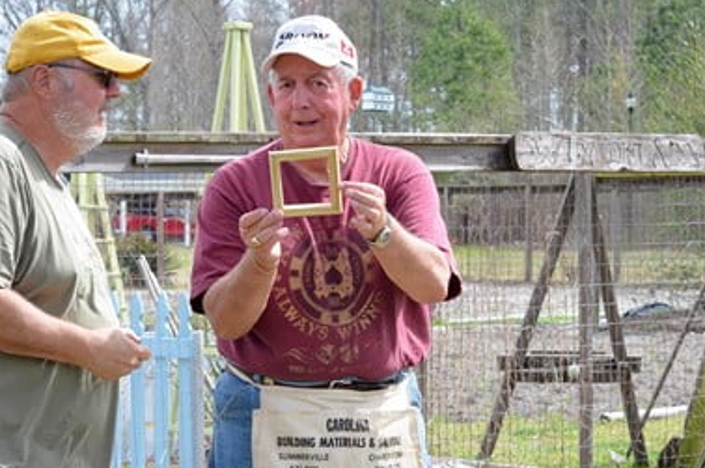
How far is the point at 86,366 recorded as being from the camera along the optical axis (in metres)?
3.46

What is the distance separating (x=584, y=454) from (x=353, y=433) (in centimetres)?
594

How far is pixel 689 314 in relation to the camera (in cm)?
1008

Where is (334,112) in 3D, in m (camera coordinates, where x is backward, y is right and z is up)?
(-3.76, -0.04, 0.27)

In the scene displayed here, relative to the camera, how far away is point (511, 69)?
138 feet

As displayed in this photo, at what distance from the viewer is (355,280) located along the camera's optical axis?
12.3 feet

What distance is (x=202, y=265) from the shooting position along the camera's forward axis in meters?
3.82

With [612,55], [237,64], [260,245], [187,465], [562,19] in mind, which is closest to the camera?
[260,245]

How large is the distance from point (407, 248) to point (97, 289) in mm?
667

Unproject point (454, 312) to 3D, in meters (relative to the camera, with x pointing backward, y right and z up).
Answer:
(-9.67, 0.58, -0.44)

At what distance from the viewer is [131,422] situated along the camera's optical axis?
28.1 ft

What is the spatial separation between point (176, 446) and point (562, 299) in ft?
7.49

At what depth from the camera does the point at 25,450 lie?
343 cm

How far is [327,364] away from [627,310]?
9248mm

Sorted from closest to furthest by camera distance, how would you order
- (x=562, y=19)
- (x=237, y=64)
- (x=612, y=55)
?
(x=237, y=64) < (x=612, y=55) < (x=562, y=19)

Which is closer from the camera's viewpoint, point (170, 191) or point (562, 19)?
point (170, 191)

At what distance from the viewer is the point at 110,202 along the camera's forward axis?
12034mm

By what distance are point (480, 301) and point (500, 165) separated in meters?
1.12

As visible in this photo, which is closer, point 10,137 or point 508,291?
point 10,137

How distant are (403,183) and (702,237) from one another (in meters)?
6.22

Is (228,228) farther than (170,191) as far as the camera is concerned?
No

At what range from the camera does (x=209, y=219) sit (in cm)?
385

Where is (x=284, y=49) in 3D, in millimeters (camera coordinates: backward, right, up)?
(-3678, -146, 397)
